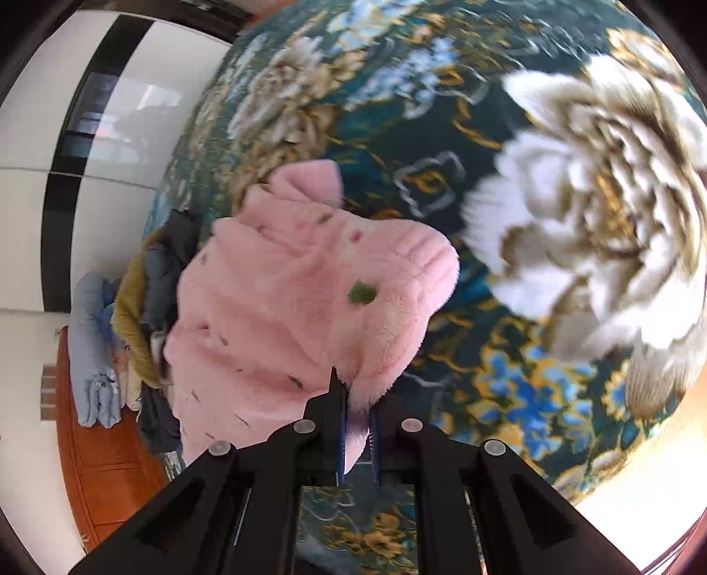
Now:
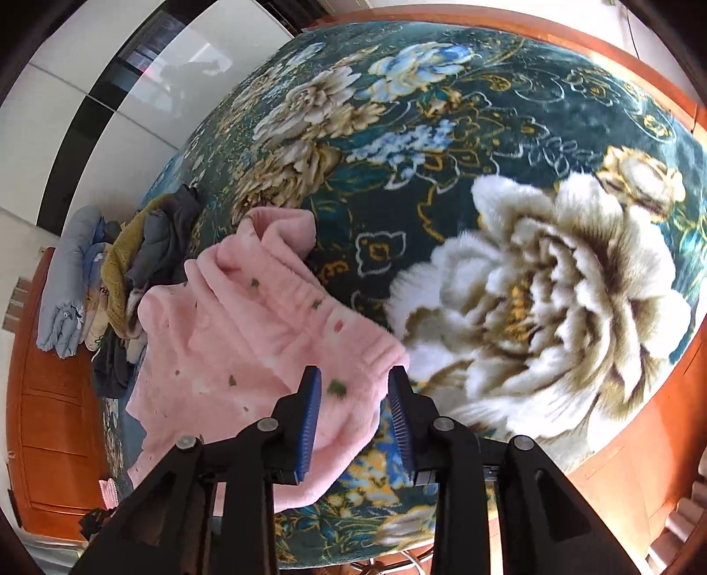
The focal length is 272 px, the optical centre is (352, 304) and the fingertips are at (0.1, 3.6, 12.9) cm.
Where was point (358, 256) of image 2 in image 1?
[406, 196]
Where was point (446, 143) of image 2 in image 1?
[452, 58]
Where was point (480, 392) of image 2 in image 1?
[608, 308]
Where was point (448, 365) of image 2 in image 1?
[566, 286]
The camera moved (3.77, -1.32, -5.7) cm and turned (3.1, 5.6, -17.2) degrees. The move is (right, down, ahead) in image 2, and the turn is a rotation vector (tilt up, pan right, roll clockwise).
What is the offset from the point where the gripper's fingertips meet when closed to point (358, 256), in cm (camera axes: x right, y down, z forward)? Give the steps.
Same point in image 1: (406, 196)
Lens distortion: too large to triangulate
Estimated depth ≈ 25.8 cm
Right of the camera = (x − centre x) × depth ÷ focal length = (358 − 352) × 25.8 ÷ 272 = 0.6 cm
Down from the camera = (y − centre y) × depth ÷ focal length = (256 − 304) × 25.8 ÷ 272 = -4.6 cm
Offset = (right, down, depth) − fingertips = (0.6, -4.6, 25.8) − (0.1, 3.6, 12.9) = (0.5, -8.2, 12.9) cm
Would closing now pinch that exact spot? no
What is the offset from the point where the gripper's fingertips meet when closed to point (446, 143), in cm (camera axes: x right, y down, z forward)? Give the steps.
Same point in image 1: (452, 58)
Lens distortion: too large to triangulate
Estimated depth ≈ 23.7 cm
Right of the camera ≈ 9.9 cm
Down from the camera ≈ -16.8 cm
Offset = (right, down, depth) − fingertips = (9.9, -16.8, 23.7) − (0.1, 3.6, 12.9) = (9.8, -20.4, 10.8) cm
Would closing now pinch that exact spot? no
